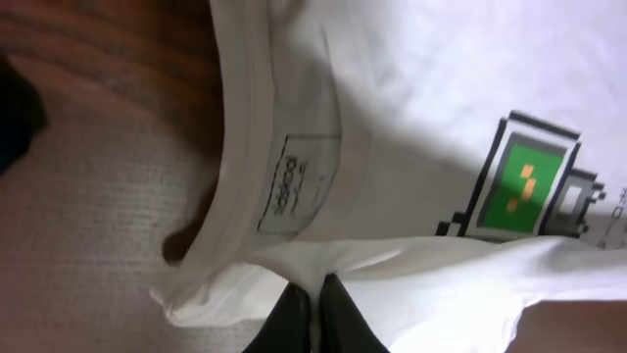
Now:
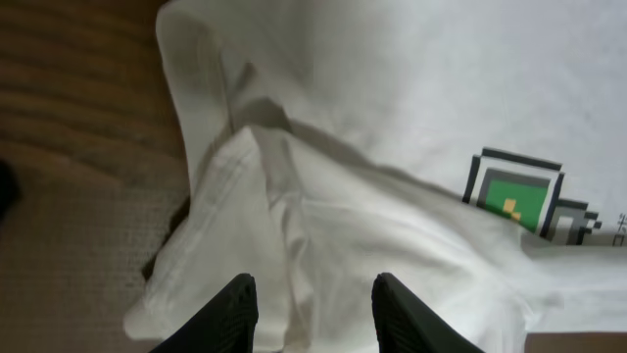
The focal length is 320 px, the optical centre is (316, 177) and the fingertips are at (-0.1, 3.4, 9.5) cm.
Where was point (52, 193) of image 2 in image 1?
[80, 122]
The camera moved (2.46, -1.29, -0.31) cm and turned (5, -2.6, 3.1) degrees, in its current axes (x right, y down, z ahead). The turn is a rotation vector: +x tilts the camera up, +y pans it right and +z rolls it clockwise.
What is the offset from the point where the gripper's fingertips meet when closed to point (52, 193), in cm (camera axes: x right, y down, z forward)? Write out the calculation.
In image 1: (80, 122)
Lens distortion: small
With the camera's turn undone = (80, 122) rotated by (-5, 2.6, -3.1) degrees = (102, 164)
Parallax in x = 102 - 52 = 50 px
Pixels from centre = 102 - 316 = -214 px
Depth = (focal length · move right - pixels from centre · move ahead) / parallax = (320 · 2.46 - (-214) · (-0.31)) / 50 = (787.2 - 66.34) / 50 = 720.86 / 50 = 14.4 cm
Right of the camera ≈ -12.1 cm
Down from the camera ≈ 0.7 cm
Offset = (right, down, depth) - fingertips = (-12.1, 0.7, 14.4) - (-0.1, 3.4, 9.5) = (-12.0, -2.7, 4.9) cm
Would closing now pinch that exact spot? no
